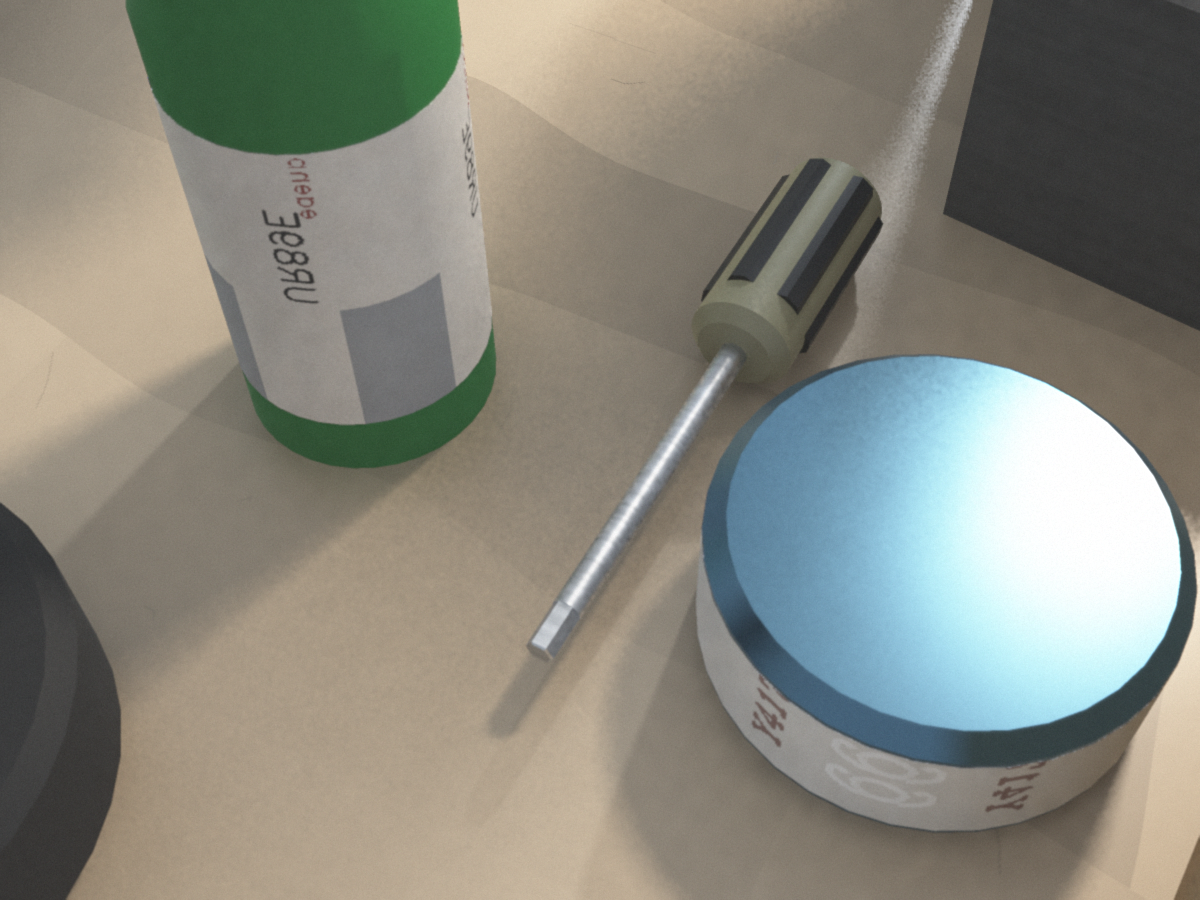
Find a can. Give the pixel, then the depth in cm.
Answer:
[940, 590], 24.9 cm

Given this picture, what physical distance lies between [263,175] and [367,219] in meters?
0.019

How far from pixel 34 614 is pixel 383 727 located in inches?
2.54

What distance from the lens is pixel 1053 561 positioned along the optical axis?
0.827ft

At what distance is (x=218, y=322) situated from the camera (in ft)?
1.096

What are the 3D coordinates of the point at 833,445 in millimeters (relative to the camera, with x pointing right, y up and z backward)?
(42, 1, -267)

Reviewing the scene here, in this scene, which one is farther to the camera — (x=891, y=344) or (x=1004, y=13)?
(x=891, y=344)

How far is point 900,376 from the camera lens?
0.277m

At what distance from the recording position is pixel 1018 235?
342mm

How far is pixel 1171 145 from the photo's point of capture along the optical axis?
0.987ft

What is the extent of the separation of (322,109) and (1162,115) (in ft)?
0.554

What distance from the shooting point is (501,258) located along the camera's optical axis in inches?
13.57

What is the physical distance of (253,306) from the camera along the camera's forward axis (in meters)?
0.275

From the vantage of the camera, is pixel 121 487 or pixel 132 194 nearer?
pixel 121 487

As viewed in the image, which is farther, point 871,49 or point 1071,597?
point 871,49

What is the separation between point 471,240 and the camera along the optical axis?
0.283m

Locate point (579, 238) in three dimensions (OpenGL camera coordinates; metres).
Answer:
(-0.005, 0.049, -0.348)
